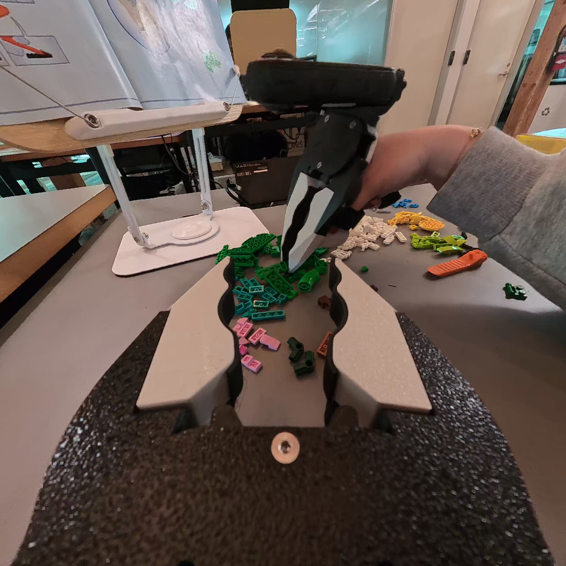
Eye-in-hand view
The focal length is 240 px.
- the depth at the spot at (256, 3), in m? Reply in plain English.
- The spot at (256, 3) is at a depth of 1.14 m.
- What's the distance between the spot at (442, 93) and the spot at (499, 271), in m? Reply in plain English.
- The distance separating the spot at (442, 93) and the spot at (499, 271) is roughly 4.80 m.
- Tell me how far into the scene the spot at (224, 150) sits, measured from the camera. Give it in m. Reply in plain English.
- The photo places the spot at (224, 150) at a depth of 2.16 m.
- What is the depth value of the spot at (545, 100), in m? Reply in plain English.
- Relative to the camera, the spot at (545, 100) sits at a depth of 3.14 m.
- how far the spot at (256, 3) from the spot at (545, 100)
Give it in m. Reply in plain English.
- The estimated distance from the spot at (545, 100) to the spot at (256, 3) is 4.25 m.
